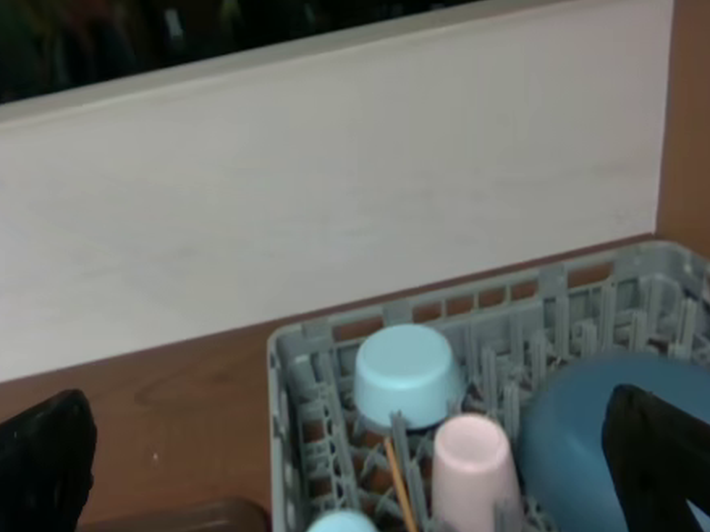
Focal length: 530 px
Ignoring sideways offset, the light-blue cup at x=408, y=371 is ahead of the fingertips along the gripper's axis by 0.335 m.
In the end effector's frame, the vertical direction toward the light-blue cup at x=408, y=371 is down.
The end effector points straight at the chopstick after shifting 0.050 m right and 0.322 m down.
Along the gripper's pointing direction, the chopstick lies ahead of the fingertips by 0.303 m.
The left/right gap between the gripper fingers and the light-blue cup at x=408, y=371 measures 0.066 m right.
